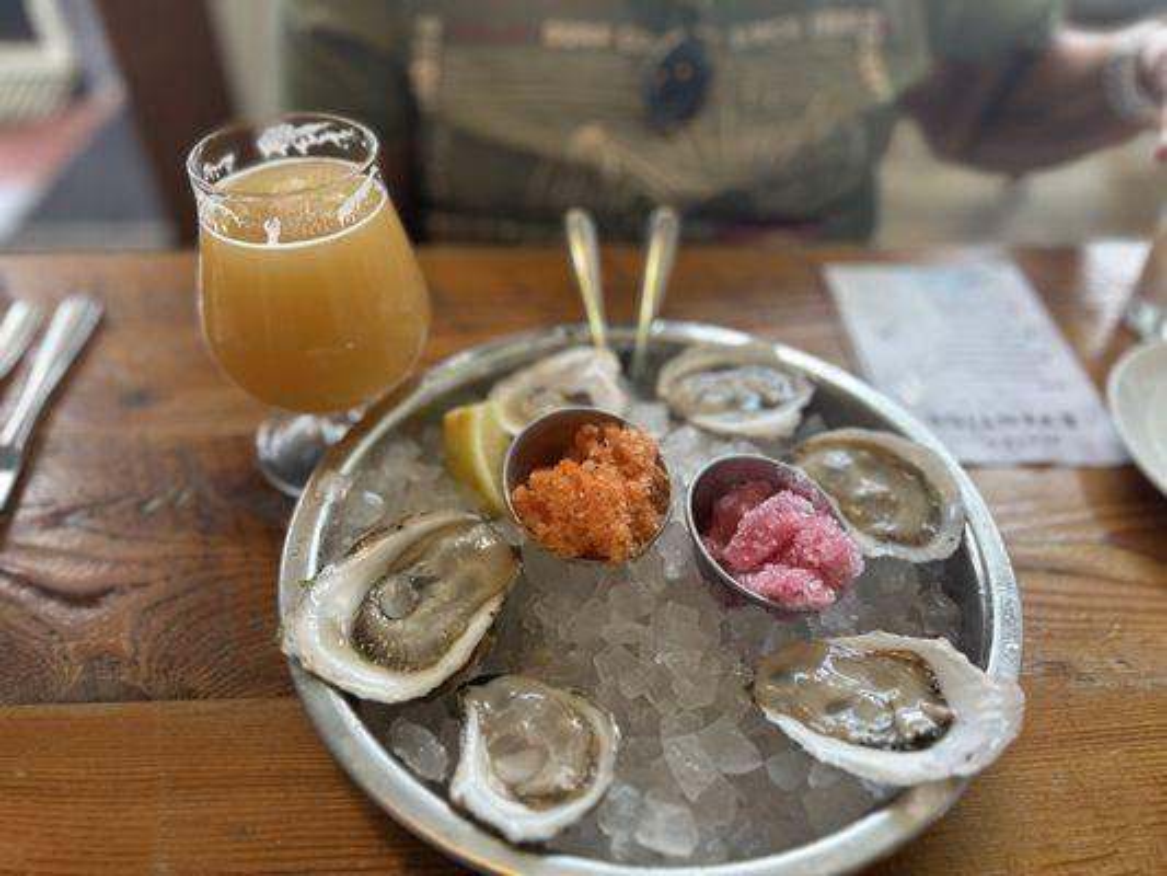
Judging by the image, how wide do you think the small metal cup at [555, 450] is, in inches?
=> ~2.4 inches
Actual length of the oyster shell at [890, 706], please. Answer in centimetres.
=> ~8.5 centimetres
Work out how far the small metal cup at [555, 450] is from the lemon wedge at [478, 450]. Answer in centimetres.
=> ~2.8 centimetres
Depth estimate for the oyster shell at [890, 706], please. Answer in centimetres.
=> ~42.2 centimetres
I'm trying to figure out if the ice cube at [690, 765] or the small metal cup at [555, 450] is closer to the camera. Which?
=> The ice cube
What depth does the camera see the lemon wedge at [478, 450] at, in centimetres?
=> ~49.1 centimetres
